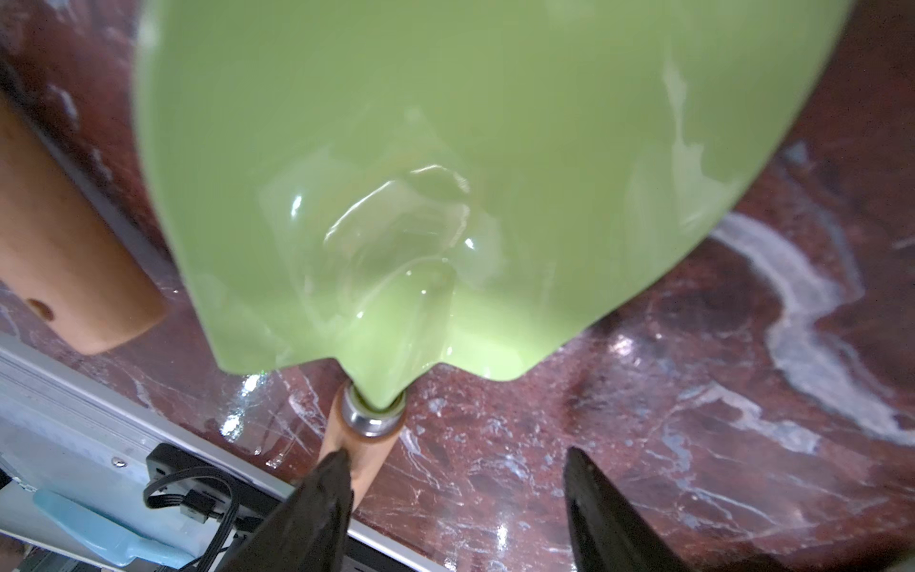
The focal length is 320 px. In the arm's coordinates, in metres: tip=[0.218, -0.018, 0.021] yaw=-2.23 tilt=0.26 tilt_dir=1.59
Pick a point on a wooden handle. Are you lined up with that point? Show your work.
Wooden handle: pixel (364, 445)
Where the gripper would land: (466, 413)
Offset right in the picture ~ -0.027 m
Offset up in the picture ~ 0.006 m (measured in the arm's xy plane; from this camera angle, the point appears below the landing spot)
Picture right, in the arm's axes = (cos(yaw), sin(yaw)) = (cos(-2.23), sin(-2.23)) = (-0.612, -0.790)
Picture up, in the arm's axes = (-sin(yaw), cos(yaw)) = (0.790, -0.612)
Move = offset right * picture right + offset up * picture up = -0.027 * (-0.612, -0.790) + 0.006 * (0.790, -0.612) = (0.021, 0.018) m
New position = tip + move = (0.218, -0.018) + (0.021, 0.018) = (0.239, 0.000) m
Distance to move = sqrt(0.021**2 + 0.018**2) = 0.028 m
Lined up (within 0.02 m)? 0.028 >= 0.02, so no
